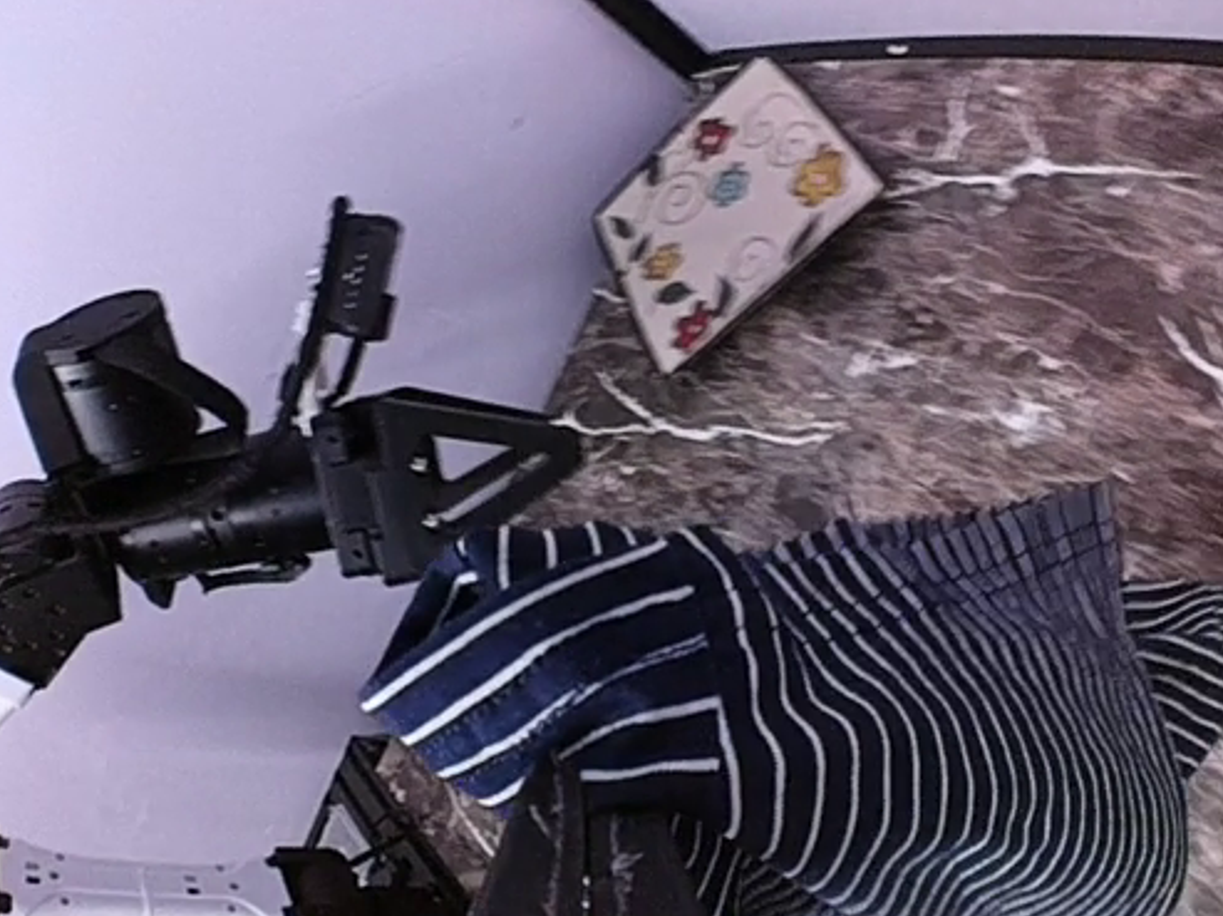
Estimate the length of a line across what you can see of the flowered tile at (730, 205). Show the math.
Actual span: about 20.7 cm
Edges: (627, 298), (828, 117)
Span in pixels = sqrt((828 - 627)^2 + (298 - 117)^2) = 270 px
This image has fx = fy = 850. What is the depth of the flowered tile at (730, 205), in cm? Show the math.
Depth = focal length * actual span / span in pixels = 850 * 20.7 / 270 = 65.2 cm
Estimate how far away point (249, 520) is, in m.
0.325
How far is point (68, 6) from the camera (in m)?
0.475
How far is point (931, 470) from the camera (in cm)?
44.1
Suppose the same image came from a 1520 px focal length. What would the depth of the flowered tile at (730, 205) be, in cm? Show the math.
Depth = focal length * actual span / span in pixels = 1520 * 20.7 / 270 = 116.5 cm
